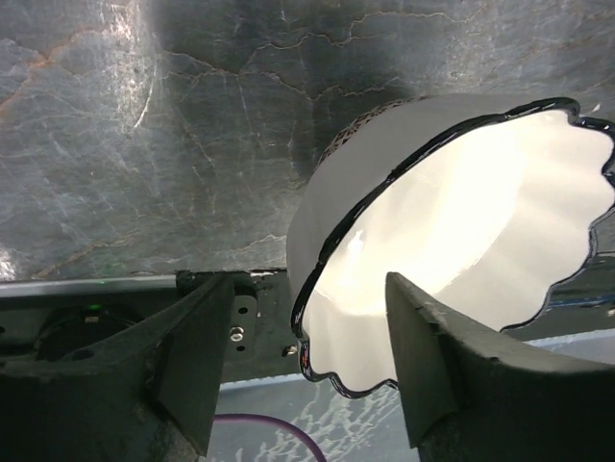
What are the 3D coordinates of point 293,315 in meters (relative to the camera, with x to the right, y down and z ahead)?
(-0.006, 0.027, 0.119)

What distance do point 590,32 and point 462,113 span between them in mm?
172

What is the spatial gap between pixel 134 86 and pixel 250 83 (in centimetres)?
5.2

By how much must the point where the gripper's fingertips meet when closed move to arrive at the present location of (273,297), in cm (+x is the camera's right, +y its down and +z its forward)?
(-2.6, 2.8, 11.7)

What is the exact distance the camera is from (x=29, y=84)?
0.518 ft

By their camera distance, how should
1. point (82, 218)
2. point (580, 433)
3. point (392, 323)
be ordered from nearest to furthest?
point (580, 433)
point (392, 323)
point (82, 218)

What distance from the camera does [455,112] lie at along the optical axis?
10.8cm

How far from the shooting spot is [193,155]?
0.636ft

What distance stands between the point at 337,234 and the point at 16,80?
155 millimetres

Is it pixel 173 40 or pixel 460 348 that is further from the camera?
pixel 173 40

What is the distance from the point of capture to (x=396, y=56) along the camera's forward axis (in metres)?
0.19

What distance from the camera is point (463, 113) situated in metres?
0.10

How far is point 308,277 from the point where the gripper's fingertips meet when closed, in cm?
3.5

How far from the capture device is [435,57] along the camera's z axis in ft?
0.64

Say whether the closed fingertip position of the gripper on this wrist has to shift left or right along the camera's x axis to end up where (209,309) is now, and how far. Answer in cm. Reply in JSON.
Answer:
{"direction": "left", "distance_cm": 2.9}

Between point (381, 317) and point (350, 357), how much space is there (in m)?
0.04

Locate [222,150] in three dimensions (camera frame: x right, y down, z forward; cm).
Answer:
(-4.8, -4.2, 19.6)

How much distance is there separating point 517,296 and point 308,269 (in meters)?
0.13

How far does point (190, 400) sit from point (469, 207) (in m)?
0.14

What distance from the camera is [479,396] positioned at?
6.6 cm

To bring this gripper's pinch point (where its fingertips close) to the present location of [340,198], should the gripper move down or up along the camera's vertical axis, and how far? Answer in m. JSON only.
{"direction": "up", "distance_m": 0.029}

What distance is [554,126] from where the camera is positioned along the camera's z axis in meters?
0.12

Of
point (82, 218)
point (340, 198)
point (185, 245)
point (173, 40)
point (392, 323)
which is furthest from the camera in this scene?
point (185, 245)

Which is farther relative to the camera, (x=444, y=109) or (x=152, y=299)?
(x=152, y=299)

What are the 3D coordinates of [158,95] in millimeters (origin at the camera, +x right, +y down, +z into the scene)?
(-72, -63, 173)

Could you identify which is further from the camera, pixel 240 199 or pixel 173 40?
pixel 240 199

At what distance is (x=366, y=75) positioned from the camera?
191 millimetres
